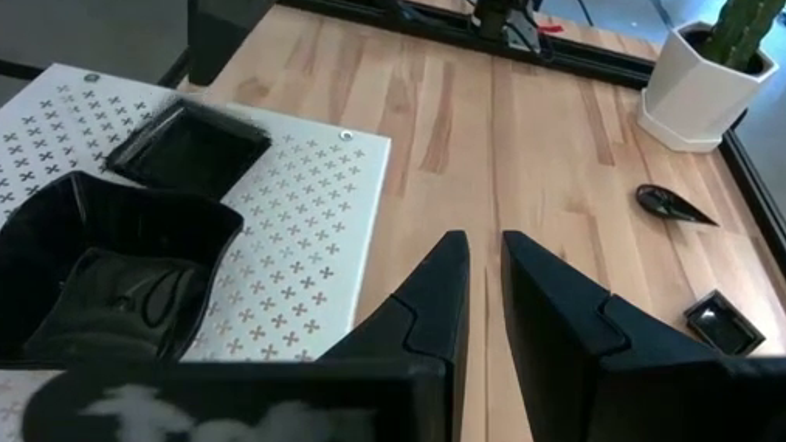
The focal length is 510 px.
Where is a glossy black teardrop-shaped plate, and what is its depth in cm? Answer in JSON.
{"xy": [658, 199], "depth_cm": 61.2}
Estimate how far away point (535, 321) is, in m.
0.082
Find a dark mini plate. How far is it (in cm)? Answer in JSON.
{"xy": [193, 151], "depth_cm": 29.2}
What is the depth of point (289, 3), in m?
0.752
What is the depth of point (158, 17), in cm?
211.2
